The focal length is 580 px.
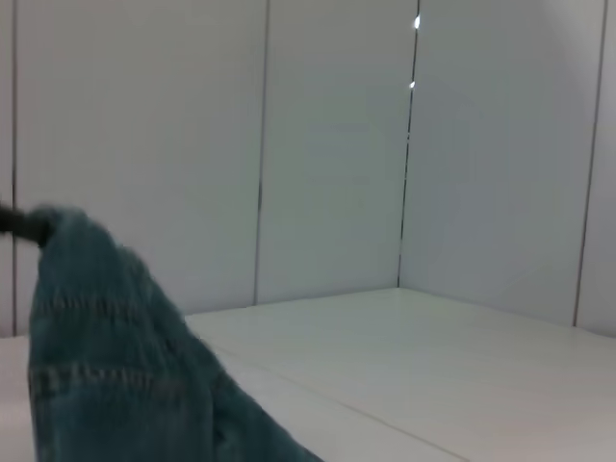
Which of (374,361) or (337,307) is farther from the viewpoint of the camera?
(337,307)

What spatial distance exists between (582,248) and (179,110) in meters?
0.67

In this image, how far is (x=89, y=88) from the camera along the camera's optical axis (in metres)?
0.74

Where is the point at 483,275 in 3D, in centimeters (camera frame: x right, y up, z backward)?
(31.3, -8.0, -108.3)

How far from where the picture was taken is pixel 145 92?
787mm

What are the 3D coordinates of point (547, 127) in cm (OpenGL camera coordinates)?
(38.8, 17.5, -97.9)

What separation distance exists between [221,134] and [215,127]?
0.01 m

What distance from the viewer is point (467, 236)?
1.10 metres

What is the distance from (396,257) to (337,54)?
1.370 ft

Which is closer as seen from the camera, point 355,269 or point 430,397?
point 430,397

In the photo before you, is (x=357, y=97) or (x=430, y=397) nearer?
(x=430, y=397)

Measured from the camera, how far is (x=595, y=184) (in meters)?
0.94

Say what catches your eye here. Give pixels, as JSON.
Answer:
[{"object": "cloth", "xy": [107, 357]}]

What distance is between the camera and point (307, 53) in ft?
3.09

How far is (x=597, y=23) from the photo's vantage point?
915 mm

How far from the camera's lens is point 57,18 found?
70.4 centimetres

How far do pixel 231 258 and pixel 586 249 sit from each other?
1.888 feet

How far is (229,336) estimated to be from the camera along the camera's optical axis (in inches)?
32.90
